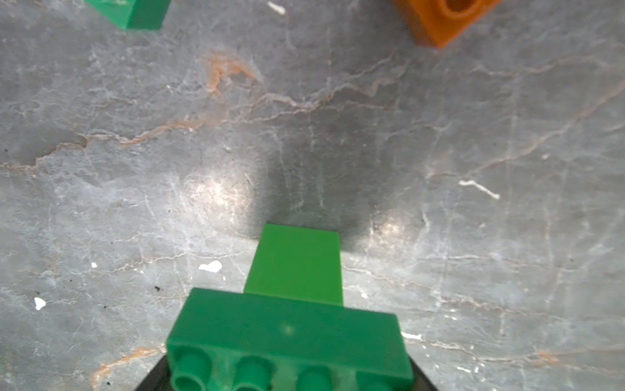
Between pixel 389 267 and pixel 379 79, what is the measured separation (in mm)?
72

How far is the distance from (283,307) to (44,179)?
0.125 meters

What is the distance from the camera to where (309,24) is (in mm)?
94

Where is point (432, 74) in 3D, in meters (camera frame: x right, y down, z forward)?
(0.038, -0.036, 0.099)

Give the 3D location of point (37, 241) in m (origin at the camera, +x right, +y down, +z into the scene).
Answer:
(-0.141, 0.022, 0.138)

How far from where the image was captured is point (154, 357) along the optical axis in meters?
0.169

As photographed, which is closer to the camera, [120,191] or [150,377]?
[150,377]

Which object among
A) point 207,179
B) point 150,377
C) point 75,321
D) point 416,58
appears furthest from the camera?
point 75,321

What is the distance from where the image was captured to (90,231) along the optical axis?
134 millimetres

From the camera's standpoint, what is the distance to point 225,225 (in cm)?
12.7

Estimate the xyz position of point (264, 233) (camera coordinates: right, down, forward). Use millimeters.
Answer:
(-20, 14, 119)

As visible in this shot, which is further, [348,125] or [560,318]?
[560,318]

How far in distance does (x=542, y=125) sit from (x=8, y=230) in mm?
236

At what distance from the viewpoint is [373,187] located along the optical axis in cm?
11.6

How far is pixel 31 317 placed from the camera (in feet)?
0.536

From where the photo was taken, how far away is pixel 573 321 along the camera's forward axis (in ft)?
0.448

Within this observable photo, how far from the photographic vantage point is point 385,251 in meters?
0.128

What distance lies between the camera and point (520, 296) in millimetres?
133

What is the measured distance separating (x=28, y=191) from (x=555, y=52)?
0.690ft

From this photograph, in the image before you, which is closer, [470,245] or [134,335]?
[470,245]

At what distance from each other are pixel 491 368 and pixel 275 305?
0.414 feet

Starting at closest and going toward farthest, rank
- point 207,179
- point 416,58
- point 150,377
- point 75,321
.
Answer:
point 150,377 → point 416,58 → point 207,179 → point 75,321

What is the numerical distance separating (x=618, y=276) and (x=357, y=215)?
3.99 inches
